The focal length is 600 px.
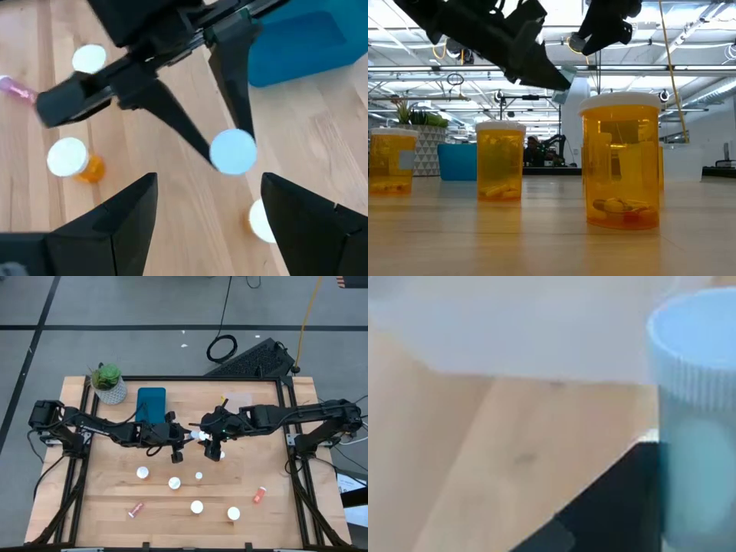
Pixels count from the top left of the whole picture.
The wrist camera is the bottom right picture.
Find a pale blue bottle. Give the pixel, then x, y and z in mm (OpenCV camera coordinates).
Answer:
(722, 459), at (24, 6, 83)

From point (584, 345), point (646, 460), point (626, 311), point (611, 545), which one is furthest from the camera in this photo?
point (584, 345)

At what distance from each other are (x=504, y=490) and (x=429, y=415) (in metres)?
0.080

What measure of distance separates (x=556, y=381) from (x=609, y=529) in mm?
272

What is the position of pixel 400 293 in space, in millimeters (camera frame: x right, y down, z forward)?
(-84, -69, 358)

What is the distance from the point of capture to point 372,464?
0.354 meters

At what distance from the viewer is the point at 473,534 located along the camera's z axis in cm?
30.1

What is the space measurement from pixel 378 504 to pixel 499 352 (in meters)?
0.100

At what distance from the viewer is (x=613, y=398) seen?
32.2 cm

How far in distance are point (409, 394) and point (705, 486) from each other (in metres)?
0.312

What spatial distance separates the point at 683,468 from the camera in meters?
0.088

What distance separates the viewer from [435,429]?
1.161 ft

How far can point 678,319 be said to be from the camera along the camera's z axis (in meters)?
0.084

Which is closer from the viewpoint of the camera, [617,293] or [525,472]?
[525,472]

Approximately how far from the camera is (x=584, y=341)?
0.990 ft

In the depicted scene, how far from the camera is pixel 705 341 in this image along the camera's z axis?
0.078m

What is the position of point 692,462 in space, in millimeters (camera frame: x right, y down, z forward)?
(21, 7, 86)
